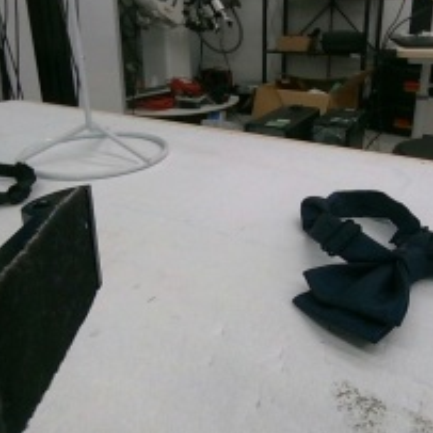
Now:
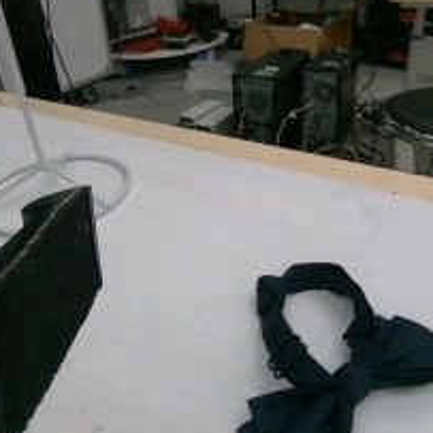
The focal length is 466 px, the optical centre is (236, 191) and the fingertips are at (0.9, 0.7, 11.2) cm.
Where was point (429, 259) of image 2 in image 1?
out of view
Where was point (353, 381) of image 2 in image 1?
[408, 256]
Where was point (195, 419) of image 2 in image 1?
[249, 294]
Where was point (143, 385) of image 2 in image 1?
[195, 272]
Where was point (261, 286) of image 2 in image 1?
[305, 206]
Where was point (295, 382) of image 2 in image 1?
[349, 258]
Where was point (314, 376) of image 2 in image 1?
[370, 251]
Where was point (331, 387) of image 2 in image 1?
[387, 260]
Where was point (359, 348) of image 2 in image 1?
[410, 239]
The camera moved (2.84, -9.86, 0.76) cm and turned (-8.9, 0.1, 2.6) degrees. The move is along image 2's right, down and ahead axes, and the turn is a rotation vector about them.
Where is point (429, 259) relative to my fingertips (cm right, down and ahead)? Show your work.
In image 1: out of view, so can't triangulate
Depth by eye ≈ 32.0 cm
Right of the camera = (x - centre x) × depth / focal length = (429 - 236) × 32.0 / 466 = 13.3 cm
Down from the camera = (y - centre y) × depth / focal length = (259 - 191) × 32.0 / 466 = 4.7 cm
Offset = (right, down, depth) - fingertips = (13.3, 4.7, 32.0) - (0.9, 0.7, 11.2) = (12.4, 4.0, 20.8) cm
Is that point where the fingertips would close? no
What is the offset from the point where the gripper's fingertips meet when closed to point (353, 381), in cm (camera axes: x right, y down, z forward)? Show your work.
In image 1: (408, 256)
Lens distortion: small
Corrected for the turn = (408, 256) rotated by (8.9, -0.1, -2.6) degrees = (407, 175)
Shift in y = 175 - 381 = -206 px
Pixels from centre = 175 - 191 = -16 px
Depth = (focal length × move down - pixels from centre × move ahead) / shift = (466 × (-9.86) - (-16) × 0.76) / (-206) = (-4594.76 - (-12.16)) / (-206) = -4582.6 / (-206) = 22.2 cm
Right of the camera = (x - centre x) × depth / focal length = (353 - 236) × 22.2 / 466 = 5.6 cm
Down from the camera = (y - centre y) × depth / focal length = (381 - 191) × 22.2 / 466 = 9.1 cm
Offset = (right, down, depth) - fingertips = (5.6, 9.1, 22.2) - (0.9, 0.7, 11.2) = (4.7, 8.4, 11.0) cm
Is that point where the fingertips would close? no
